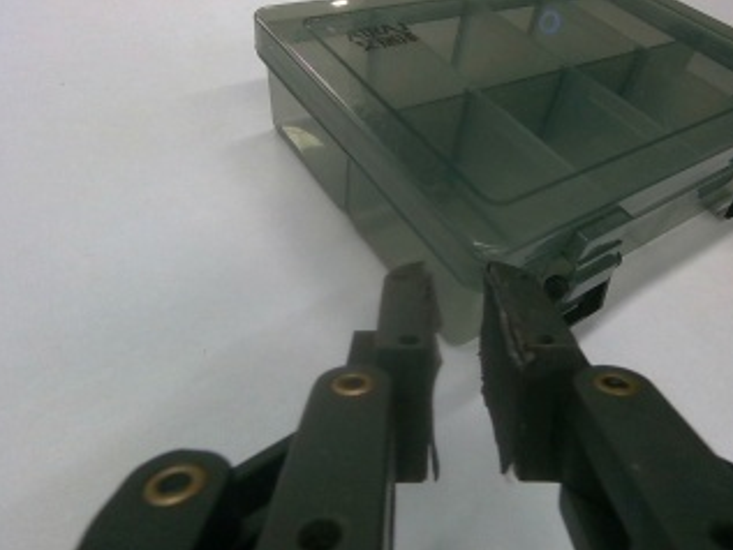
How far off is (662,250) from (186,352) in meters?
0.173

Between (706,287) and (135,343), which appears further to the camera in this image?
(706,287)

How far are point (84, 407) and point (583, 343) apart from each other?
143 millimetres

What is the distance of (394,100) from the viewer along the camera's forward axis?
0.516ft

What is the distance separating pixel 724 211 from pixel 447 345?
0.145 m

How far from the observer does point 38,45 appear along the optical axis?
0.237m

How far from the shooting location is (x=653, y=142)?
0.509 ft

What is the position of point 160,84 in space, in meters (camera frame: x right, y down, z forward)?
(-0.089, -0.083, 0.226)

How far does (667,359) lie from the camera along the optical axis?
154mm

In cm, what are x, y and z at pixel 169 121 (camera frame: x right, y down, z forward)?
(-7.9, -6.3, 21.0)

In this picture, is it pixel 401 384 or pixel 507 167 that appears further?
pixel 507 167

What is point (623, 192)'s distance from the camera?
0.138 metres

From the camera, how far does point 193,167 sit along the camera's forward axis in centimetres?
19.3

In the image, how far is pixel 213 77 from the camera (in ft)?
0.767

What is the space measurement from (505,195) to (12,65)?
22.0 centimetres

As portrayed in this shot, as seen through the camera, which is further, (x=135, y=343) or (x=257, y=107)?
(x=257, y=107)

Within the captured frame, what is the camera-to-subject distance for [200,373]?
14.1cm

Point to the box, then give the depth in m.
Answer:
[542, 102], 0.188 m
